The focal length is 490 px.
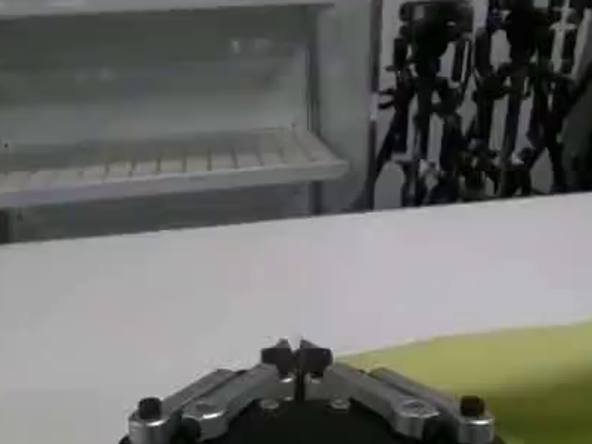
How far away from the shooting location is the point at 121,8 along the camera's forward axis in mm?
885

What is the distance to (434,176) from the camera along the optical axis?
1.20 metres

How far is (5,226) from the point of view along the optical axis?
1294mm

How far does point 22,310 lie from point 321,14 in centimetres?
99.7

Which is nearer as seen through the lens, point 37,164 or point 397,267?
point 397,267

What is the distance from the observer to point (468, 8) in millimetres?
1065

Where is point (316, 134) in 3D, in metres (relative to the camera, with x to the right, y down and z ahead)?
(0.052, -0.230, 1.305)

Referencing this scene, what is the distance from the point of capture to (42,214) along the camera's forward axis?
51.28 inches

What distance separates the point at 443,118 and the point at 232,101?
1.831ft

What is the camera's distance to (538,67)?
1310 millimetres

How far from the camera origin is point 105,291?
0.46 m

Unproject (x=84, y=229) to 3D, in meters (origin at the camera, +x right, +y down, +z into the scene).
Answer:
(-0.593, 0.021, 1.329)

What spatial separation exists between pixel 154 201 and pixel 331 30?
649 mm

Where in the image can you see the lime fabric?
(589, 388)

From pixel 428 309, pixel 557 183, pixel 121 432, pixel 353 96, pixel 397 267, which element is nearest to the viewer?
pixel 121 432

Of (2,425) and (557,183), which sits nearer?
(2,425)

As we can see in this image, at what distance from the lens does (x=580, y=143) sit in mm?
1471

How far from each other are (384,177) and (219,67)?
1.862ft
